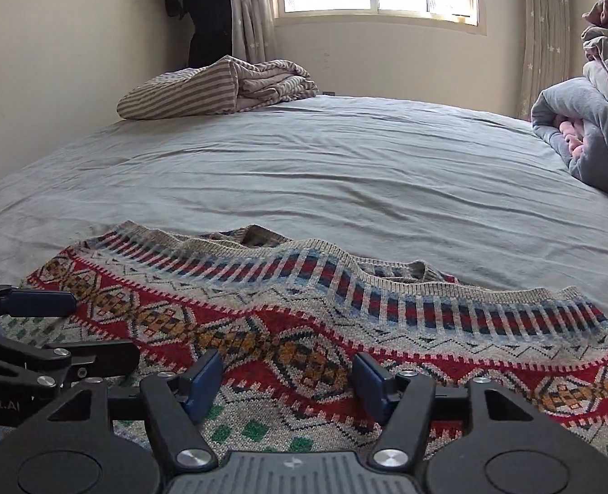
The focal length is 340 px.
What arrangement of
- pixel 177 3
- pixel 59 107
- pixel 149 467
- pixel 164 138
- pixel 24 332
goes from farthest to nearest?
pixel 177 3 > pixel 59 107 > pixel 164 138 > pixel 24 332 > pixel 149 467

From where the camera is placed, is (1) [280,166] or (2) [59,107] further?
(2) [59,107]

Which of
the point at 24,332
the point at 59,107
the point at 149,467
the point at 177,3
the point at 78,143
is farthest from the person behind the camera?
the point at 177,3

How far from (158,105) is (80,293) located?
92.7 centimetres

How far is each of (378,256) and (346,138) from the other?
38.1 centimetres

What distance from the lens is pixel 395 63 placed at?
186.6 centimetres

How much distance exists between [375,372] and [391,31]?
225.9 centimetres

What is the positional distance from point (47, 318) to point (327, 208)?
11.09 inches

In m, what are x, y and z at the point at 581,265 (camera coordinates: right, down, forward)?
(0.279, 0.010, 0.253)

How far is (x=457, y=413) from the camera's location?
0.259 feet

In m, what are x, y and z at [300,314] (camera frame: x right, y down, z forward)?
(-0.002, 0.033, 0.163)

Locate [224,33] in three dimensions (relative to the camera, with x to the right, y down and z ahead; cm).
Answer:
(-48.2, -136.1, 177.6)

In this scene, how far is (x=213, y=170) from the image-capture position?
1.571 ft

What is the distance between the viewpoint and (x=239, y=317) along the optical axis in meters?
0.169

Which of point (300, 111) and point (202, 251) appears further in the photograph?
point (300, 111)

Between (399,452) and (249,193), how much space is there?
1.195 feet

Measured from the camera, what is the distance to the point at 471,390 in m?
0.077

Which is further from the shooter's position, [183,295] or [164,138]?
[164,138]

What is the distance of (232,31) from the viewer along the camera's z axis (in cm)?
176.5

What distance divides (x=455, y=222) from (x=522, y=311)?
0.159m

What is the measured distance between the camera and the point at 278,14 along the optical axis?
6.343 ft

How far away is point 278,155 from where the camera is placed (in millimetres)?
511

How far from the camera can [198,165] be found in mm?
508
